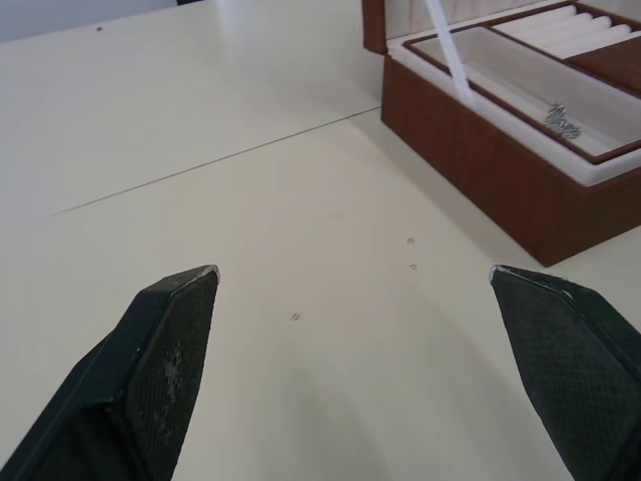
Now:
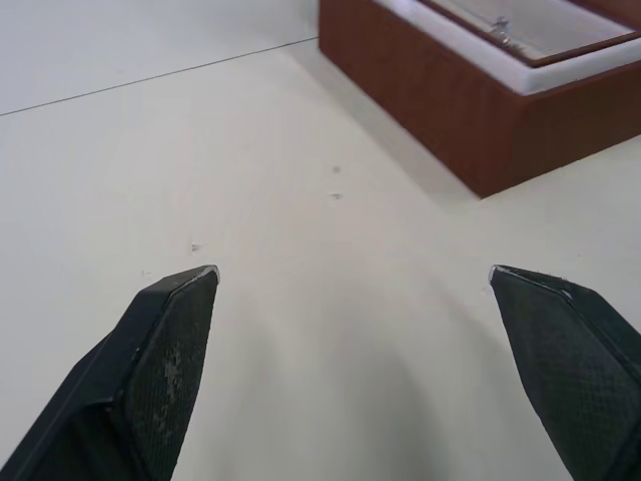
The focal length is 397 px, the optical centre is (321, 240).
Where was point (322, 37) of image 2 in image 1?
[384, 110]
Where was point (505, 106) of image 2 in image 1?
[569, 194]
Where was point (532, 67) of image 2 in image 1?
[593, 164]
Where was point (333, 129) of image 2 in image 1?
[403, 201]
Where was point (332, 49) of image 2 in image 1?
[395, 122]
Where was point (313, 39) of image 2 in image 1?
[377, 109]
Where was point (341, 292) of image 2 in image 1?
[428, 360]
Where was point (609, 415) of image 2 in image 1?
on the gripper
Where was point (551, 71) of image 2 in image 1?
[611, 165]
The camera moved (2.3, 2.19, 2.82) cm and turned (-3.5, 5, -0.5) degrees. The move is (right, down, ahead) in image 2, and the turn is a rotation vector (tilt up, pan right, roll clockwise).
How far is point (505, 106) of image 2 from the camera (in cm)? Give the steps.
Same point in image 1: (569, 194)
Lens distortion: small
Corrected for the turn = (569, 194) rotated by (3.5, -5, 0.5) degrees = (526, 174)
Shift in y = 174 - 106 = 68 px
Pixels from centre = 174 - 240 = -66 px
Depth = (focal length · move down - pixels from centre · move ahead) / shift = (397 · 2.19 - (-66) · 2.82) / 68 = (869.43 - (-186.12)) / 68 = 1055.55 / 68 = 15.5 cm
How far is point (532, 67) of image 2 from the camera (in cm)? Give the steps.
Same point in image 1: (593, 164)
Lens distortion: small
Corrected for the turn = (593, 164) rotated by (3.5, -5, 0.5) degrees = (549, 145)
Shift in y = 145 - 67 = 78 px
Pixels from centre = 145 - 240 = -95 px
Depth = (focal length · move down - pixels from centre · move ahead) / shift = (397 · 2.19 - (-95) · 2.82) / 78 = (869.43 - (-267.9)) / 78 = 1137.33 / 78 = 14.6 cm
